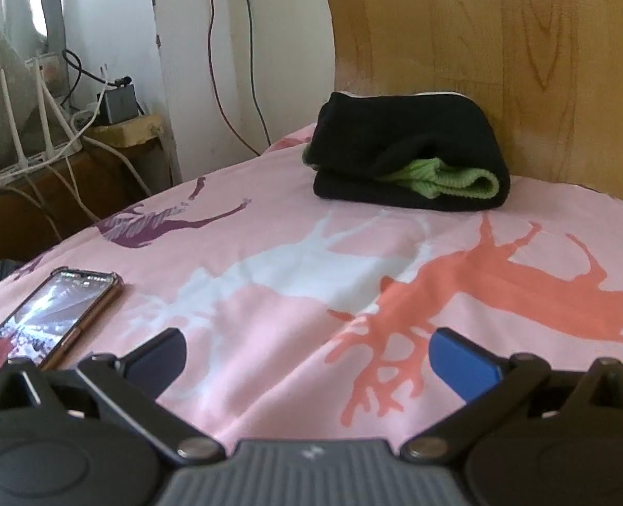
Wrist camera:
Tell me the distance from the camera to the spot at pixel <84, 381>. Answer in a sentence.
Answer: The camera is separated from the spot at pixel <84, 381> by 7.8 cm.
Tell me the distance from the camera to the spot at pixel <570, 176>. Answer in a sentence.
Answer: The camera is separated from the spot at pixel <570, 176> by 37.7 cm.
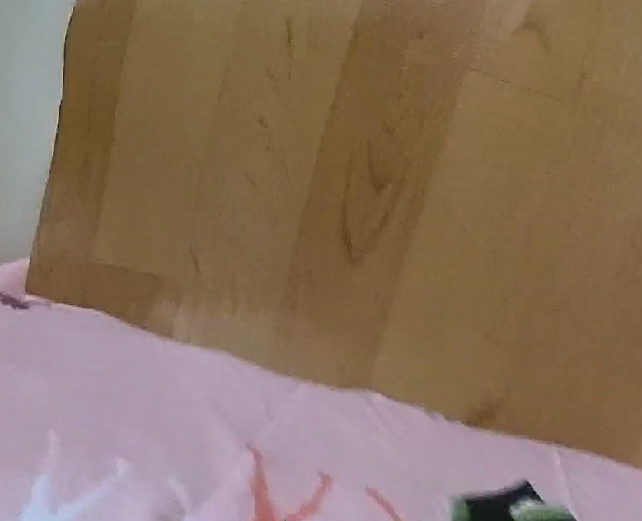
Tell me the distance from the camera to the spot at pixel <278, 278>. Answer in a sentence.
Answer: The camera is separated from the spot at pixel <278, 278> by 48.8 cm.
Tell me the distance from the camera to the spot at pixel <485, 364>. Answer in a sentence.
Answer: The camera is separated from the spot at pixel <485, 364> by 49.2 cm.
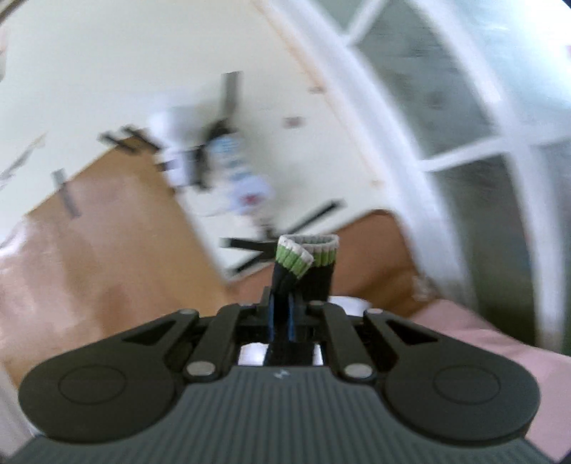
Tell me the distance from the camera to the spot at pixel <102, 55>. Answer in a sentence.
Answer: The camera is separated from the spot at pixel <102, 55> by 43.0 cm.
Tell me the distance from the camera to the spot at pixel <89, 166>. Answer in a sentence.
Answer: The camera is separated from the spot at pixel <89, 166> by 43.2 cm.
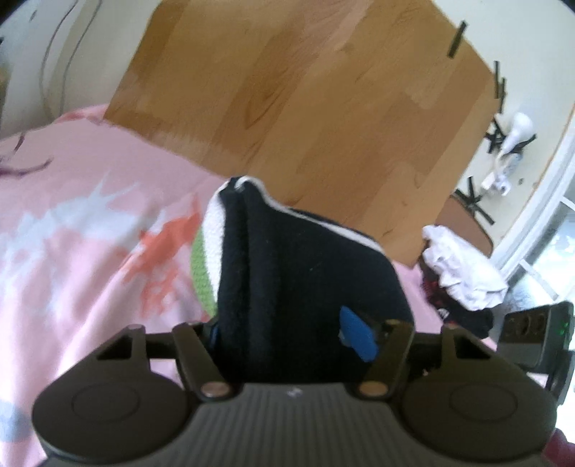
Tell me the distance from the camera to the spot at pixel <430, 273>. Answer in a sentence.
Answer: The camera is separated from the spot at pixel <430, 273> by 53.5 cm.
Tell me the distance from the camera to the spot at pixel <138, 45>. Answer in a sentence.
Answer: The camera is separated from the spot at pixel <138, 45> by 33.6 cm.
